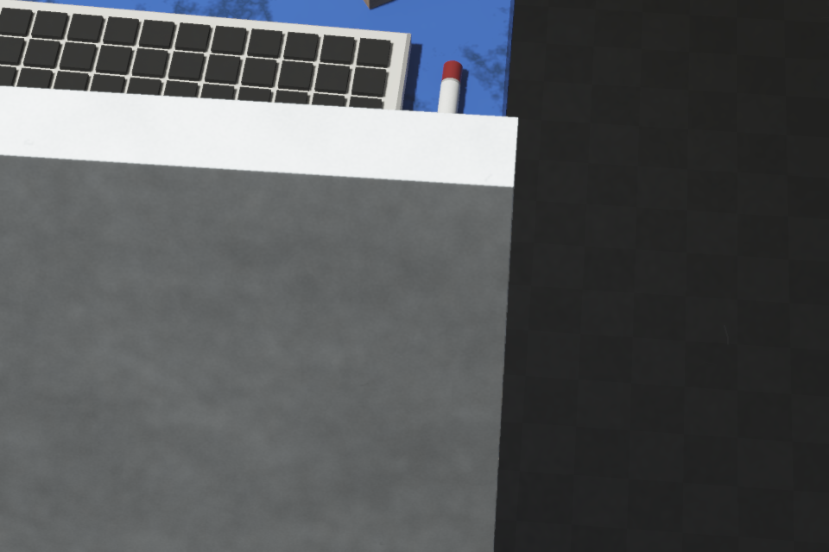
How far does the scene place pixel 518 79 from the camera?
1.775m

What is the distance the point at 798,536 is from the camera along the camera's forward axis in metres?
1.536

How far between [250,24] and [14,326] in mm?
508

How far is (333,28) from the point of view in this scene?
101.8 centimetres

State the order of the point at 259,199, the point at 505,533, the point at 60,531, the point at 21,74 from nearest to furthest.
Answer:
the point at 259,199 → the point at 60,531 → the point at 21,74 → the point at 505,533

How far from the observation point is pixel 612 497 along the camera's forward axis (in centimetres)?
155.6

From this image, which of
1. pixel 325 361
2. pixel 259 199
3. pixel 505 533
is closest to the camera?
pixel 259 199

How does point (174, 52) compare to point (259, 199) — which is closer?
point (259, 199)

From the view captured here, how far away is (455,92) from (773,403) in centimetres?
68.6

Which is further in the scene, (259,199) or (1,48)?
(1,48)

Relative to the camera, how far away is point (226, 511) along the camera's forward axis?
627mm

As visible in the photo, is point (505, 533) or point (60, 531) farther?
point (505, 533)

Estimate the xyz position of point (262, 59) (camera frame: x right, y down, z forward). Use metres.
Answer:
(-0.079, -0.112, 1.004)

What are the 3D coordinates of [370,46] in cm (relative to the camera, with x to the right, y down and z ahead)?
(-2.3, -11.9, 100.8)

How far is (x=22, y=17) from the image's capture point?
1.020 m

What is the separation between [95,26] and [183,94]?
66 mm

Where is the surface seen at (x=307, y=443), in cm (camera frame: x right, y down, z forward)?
(-3.2, 5.0, 58.1)

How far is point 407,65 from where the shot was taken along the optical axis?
1011 millimetres

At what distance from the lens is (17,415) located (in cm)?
58.1

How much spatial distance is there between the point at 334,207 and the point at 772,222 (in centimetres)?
126.5

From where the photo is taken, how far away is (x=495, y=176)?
0.457 meters

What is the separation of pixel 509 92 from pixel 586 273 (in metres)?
0.203
